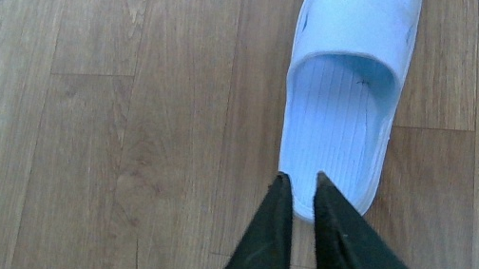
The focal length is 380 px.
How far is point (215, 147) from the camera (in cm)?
33.1
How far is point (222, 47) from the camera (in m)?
0.348
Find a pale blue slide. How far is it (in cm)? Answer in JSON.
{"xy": [358, 15], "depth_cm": 27.5}
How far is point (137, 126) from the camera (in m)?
0.356
